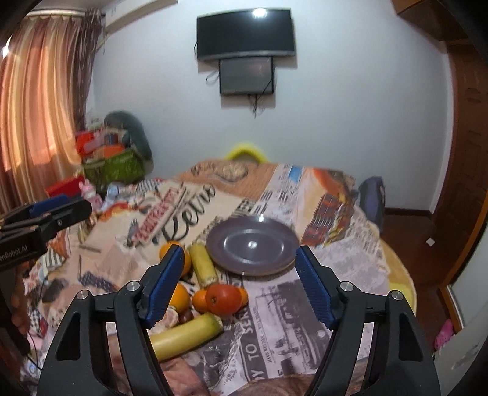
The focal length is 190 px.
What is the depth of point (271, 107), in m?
1.27
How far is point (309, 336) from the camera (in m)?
0.20
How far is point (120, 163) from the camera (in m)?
1.34
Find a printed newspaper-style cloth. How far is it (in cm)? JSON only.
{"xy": [270, 349], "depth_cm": 19.6}
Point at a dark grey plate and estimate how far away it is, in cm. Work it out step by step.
Location: (248, 245)
Edges: (206, 248), (299, 243)
Size in the image = sqrt((299 - 206)**2 + (248 - 243)**2) = 93 px
Physical size ~ 19.2 cm
Distance from the camera = focal length * physical size / size in the image = 190 * 19.2 / 93 = 39.2 cm
